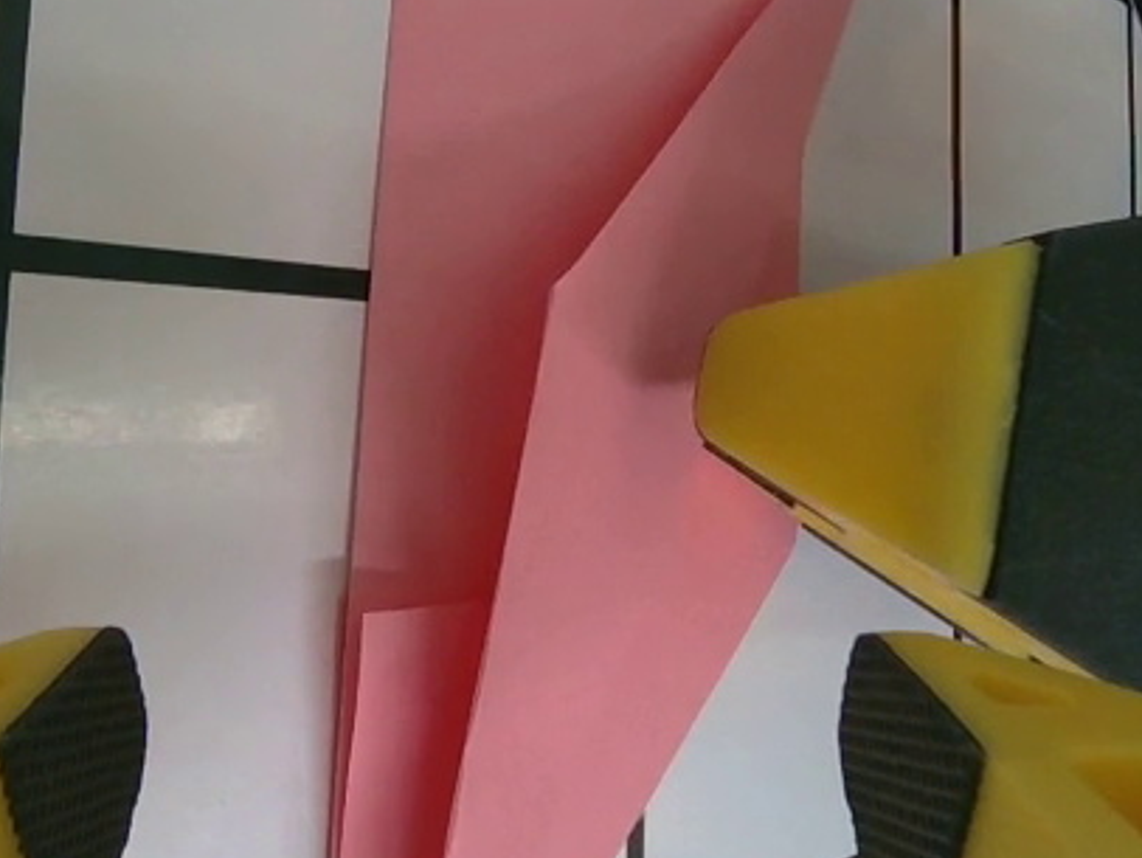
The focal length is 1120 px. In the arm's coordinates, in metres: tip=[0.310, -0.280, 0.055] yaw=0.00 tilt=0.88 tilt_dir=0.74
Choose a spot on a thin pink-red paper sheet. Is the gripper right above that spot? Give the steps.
Thin pink-red paper sheet: at (603, 74)
Going straight down, the gripper lands at: (224, 598)
Error right in the image ≈ 0.063 m
Error up in the image ≈ 0.072 m
Image right, in the arm's axes = (cos(yaw), sin(yaw)) = (cos(0.00), sin(0.00)) = (1.000, 0.000)
Image up, in the arm's axes = (-sin(yaw), cos(yaw)) = (0.000, 1.000)
Move = error right × image right + error up × image up = 0.063 × (1.000, 0.000) + 0.072 × (0.000, 1.000) = (0.063, 0.072) m
Goal = tip + move = (0.310, -0.280) + (0.063, 0.072) = (0.373, -0.208) m
Length of the move = √(0.063² + 0.072²) = 0.096 m
Lined up (within 0.02 m)? 0.096 ≥ 0.02, so no
